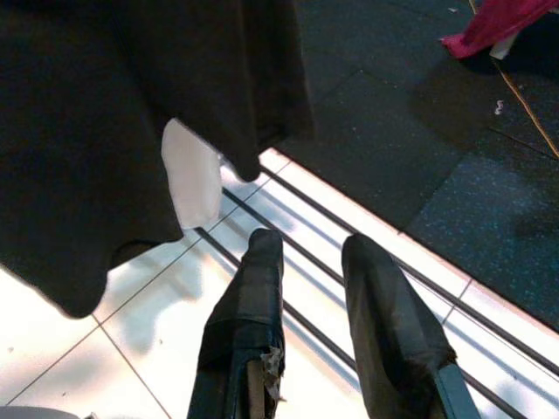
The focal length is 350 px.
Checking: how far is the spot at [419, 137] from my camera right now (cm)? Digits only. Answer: 98.9
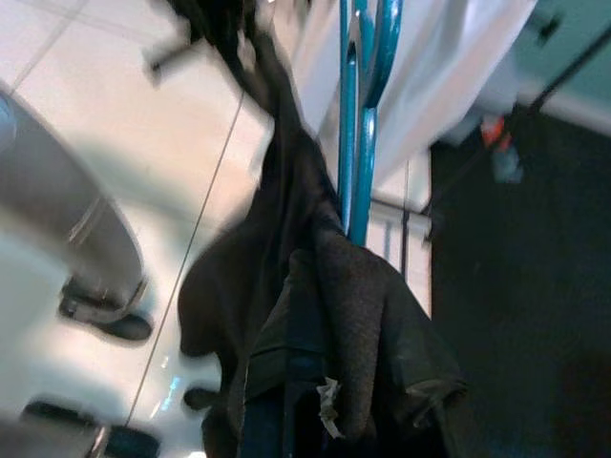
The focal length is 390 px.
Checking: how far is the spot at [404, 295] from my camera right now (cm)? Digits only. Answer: 7.4
